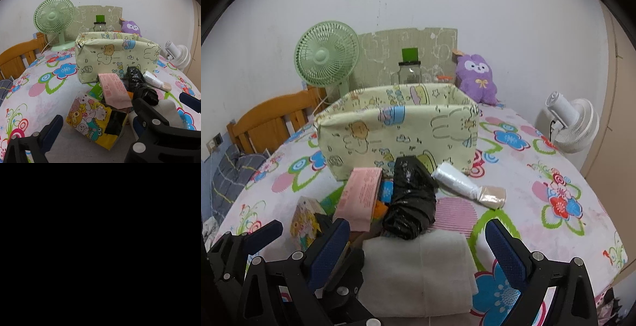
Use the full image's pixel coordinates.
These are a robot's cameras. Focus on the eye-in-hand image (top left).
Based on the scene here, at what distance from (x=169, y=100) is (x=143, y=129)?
106 millimetres

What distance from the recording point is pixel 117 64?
184 millimetres

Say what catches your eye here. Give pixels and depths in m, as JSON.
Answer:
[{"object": "cartoon-print pack", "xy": [96, 119], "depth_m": 0.098}]

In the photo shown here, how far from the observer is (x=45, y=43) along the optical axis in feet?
1.69

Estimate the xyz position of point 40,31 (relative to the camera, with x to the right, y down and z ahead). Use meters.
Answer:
(-0.301, -0.272, 0.332)

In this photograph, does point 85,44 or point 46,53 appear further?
point 46,53

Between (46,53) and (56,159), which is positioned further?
(46,53)

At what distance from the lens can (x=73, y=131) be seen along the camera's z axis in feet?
0.38

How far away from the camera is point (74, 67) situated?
10.55 inches

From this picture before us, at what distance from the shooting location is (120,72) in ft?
0.64

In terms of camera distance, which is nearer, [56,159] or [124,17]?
[56,159]

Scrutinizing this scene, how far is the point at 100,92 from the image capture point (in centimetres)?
15.1

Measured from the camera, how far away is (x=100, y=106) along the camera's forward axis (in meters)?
0.10

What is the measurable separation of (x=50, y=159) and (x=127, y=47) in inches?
9.03

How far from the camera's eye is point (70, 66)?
276 mm

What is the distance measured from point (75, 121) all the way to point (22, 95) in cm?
19.1

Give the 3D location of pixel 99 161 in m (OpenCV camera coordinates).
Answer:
(-0.001, 0.101, 0.079)

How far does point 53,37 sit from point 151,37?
802mm
